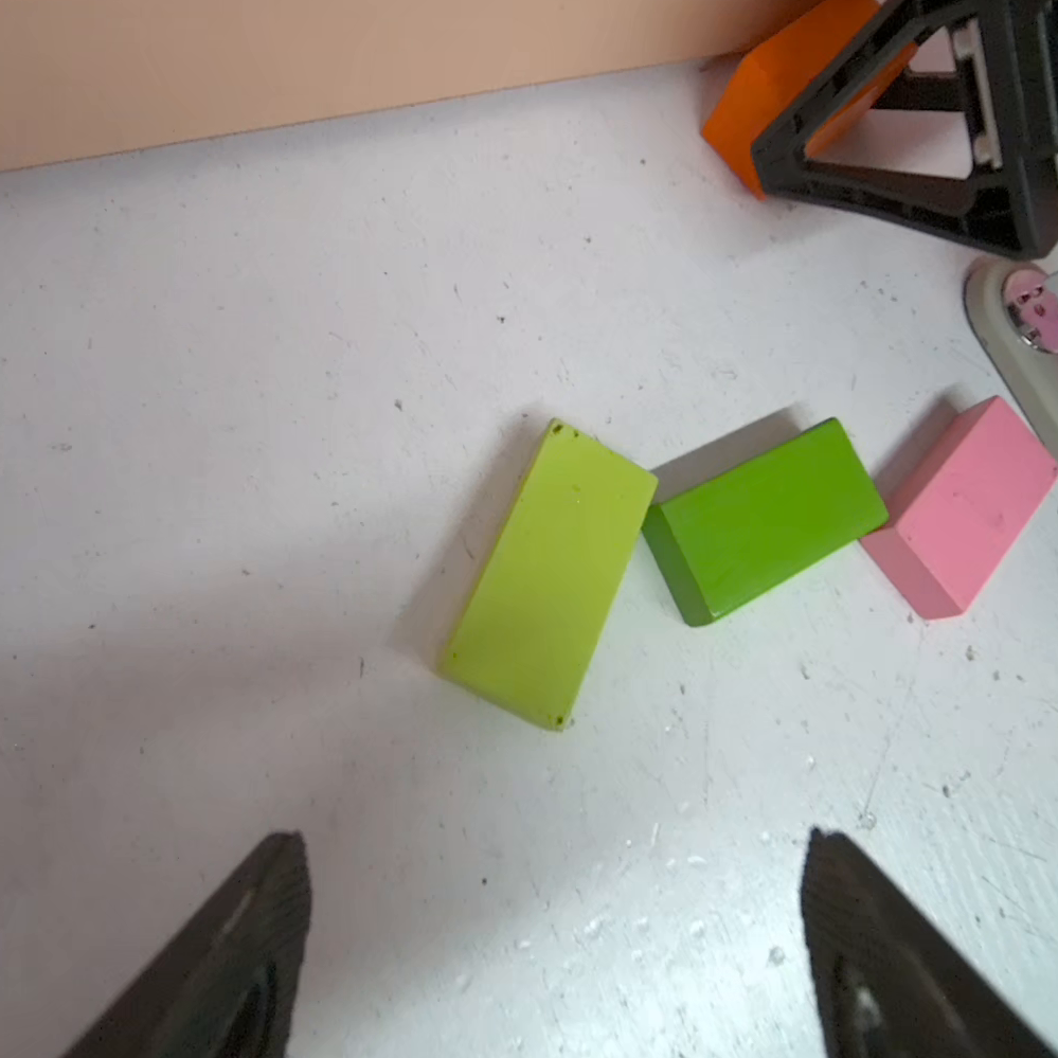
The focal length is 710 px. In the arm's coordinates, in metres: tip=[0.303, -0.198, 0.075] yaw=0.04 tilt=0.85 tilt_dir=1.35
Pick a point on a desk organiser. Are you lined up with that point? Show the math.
Desk organiser: at (191, 47)
Spot straight below the gripper: (470, 830)
Gap right in the image ≈ -0.069 m
Gap up in the image ≈ 0.143 m
Image right, in the arm's axes = (cos(yaw), sin(yaw)) = (cos(0.04), sin(0.04)) = (0.999, 0.040)
Image up, in the arm's axes = (-sin(yaw), cos(yaw)) = (-0.040, 0.999)
Move = gap right × image right + gap up × image up = -0.069 × (0.999, 0.040) + 0.143 × (-0.040, 0.999) = (-0.075, 0.140) m
Target = tip + move = (0.303, -0.198) + (-0.075, 0.140) = (0.228, -0.058) m
Length of the move = √((-0.075)² + 0.140²) = 0.159 m
Lined up (within 0.02 m)? 0.159 ≥ 0.02, so no
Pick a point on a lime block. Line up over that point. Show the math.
Lime block: at (548, 576)
Spot straight below the gripper: (470, 830)
Gap right in the image ≈ 0.013 m
Gap up in the image ≈ 0.049 m
Image right, in the arm's axes = (cos(yaw), sin(yaw)) = (cos(0.04), sin(0.04)) = (0.999, 0.040)
Image up, in the arm's axes = (-sin(yaw), cos(yaw)) = (-0.040, 0.999)
Move = gap right × image right + gap up × image up = 0.013 × (0.999, 0.040) + 0.049 × (-0.040, 0.999) = (0.011, 0.049) m
Target = tip + move = (0.303, -0.198) + (0.011, 0.049) = (0.314, -0.149) m
Length of the move = √(0.011² + 0.049²) = 0.050 m
Lined up already (within 0.02 m)? 0.050 ≥ 0.02, so no
